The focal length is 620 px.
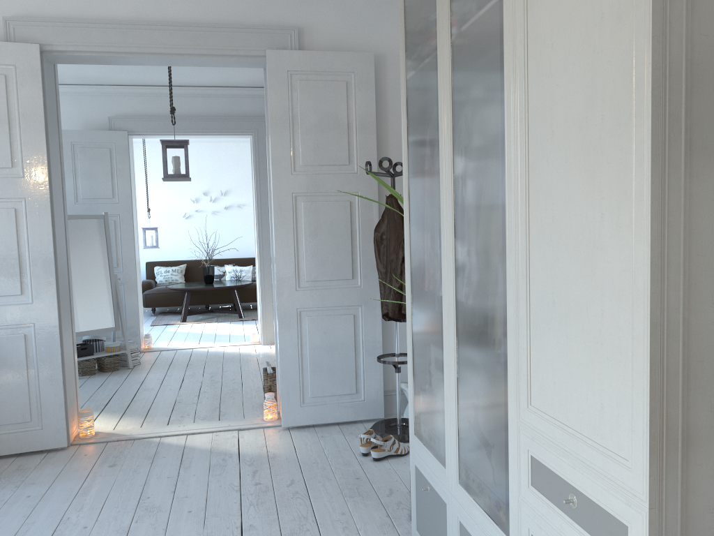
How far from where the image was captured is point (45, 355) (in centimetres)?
360

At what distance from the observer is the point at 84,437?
12.6ft

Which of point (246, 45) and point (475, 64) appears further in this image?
point (475, 64)

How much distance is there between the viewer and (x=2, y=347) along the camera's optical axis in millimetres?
3514

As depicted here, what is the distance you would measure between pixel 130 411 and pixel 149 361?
5.98ft

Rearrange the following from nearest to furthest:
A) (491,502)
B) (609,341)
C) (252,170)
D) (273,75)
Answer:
(609,341), (491,502), (273,75), (252,170)

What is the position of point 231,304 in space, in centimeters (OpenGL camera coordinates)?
(-218, -44, -1078)

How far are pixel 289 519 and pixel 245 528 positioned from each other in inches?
7.5

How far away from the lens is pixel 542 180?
1324mm

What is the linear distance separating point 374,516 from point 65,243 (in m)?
2.58

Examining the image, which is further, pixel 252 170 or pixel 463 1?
pixel 252 170

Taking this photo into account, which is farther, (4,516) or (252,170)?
(252,170)

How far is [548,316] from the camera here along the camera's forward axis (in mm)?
1325

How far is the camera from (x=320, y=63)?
3.79 meters

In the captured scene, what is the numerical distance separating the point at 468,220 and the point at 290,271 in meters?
1.17

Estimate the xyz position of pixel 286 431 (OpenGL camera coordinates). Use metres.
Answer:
(-0.44, -0.96, -3.89)

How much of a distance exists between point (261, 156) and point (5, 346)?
3.79m

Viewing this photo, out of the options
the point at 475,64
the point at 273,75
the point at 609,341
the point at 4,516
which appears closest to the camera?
the point at 609,341

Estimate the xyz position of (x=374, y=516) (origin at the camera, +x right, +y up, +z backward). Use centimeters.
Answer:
(8, -103, -270)

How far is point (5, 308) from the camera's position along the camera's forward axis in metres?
3.51

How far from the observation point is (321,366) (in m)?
3.93

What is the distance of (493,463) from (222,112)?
486 centimetres

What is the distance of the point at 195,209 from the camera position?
1054 cm
